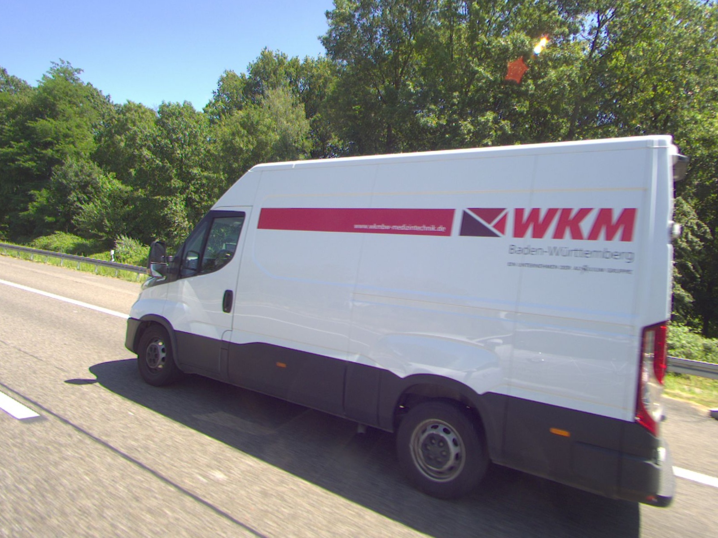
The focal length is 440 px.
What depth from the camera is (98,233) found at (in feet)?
146

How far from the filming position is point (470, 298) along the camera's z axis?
3172 millimetres

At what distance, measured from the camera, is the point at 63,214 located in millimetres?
57116

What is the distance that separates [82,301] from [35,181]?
6400 cm

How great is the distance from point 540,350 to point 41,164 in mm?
73312

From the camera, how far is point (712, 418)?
6926mm

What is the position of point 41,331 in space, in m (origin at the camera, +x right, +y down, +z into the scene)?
(-5.09, 0.97, 7.43)

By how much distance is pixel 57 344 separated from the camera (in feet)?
21.7

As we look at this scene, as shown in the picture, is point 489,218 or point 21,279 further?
point 21,279

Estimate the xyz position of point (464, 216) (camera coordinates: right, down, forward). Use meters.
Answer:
(0.81, -0.38, 3.32)

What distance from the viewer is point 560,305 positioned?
112 inches

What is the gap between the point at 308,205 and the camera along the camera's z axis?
4204 millimetres

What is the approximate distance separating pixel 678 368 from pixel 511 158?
1.71 metres

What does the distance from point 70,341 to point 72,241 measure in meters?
56.4

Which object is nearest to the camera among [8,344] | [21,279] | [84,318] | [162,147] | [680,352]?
[680,352]

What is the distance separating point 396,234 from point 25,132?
7568 cm

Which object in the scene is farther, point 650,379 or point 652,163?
point 652,163

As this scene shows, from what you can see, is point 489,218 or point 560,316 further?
point 489,218

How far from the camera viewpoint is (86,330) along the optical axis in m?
7.99

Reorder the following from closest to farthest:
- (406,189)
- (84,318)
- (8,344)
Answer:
(406,189) → (8,344) → (84,318)

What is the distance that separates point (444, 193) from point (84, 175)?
218 ft

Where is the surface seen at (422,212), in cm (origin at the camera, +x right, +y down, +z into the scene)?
(52, -44, 354)

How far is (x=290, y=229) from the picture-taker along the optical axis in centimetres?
408
